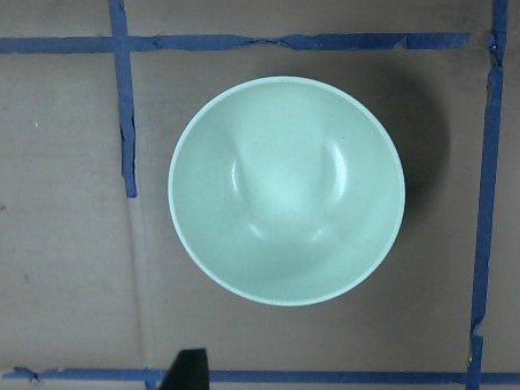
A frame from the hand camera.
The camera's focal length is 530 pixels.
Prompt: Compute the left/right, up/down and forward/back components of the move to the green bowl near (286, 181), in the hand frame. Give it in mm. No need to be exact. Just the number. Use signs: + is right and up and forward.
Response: (-41, 31, 197)

